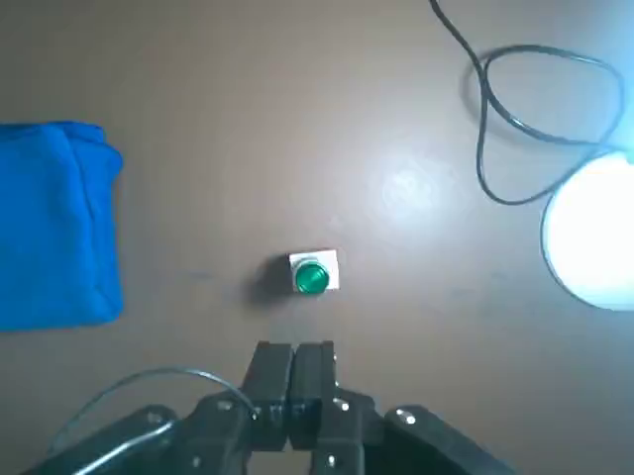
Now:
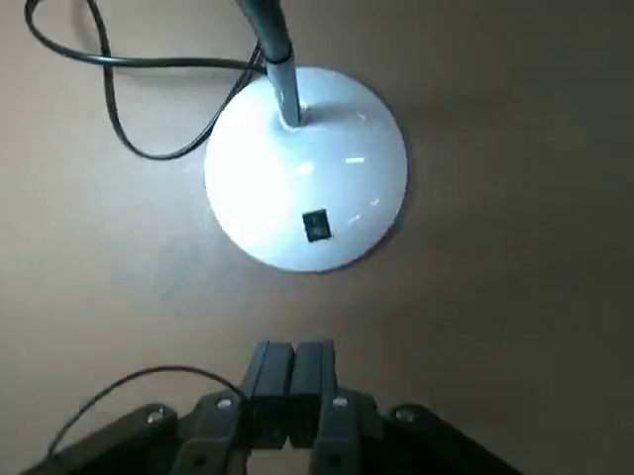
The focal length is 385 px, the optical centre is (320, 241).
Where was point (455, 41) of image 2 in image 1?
out of view
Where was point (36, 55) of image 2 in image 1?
[426, 107]
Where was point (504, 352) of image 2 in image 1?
out of view
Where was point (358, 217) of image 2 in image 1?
out of view
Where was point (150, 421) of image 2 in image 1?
on the gripper
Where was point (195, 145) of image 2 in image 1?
[538, 197]
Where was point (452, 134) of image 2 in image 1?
out of view
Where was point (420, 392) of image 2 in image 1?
out of view
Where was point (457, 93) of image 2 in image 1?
out of view
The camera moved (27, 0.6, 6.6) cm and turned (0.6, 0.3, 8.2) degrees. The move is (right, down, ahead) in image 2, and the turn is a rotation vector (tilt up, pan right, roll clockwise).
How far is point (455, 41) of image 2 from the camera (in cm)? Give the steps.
Match in image 1: out of view, so can't triangulate
Depth: about 26.2 cm
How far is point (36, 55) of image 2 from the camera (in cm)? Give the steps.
Match in image 1: (426, 107)
Lens distortion: small
Without the rotation = (426, 107) rotated by (-0.6, -0.3, -8.2) degrees = (404, 98)
Disparity in x = 404 - 36 = 368 px
Pixels from centre = 404 - 320 = 84 px
Depth = (focal length * move right - pixels from centre * move ahead) / disparity = (385 * 27 - 84 * 6.6) / 368 = (10395 - 554.4) / 368 = 9840.6 / 368 = 26.7 cm
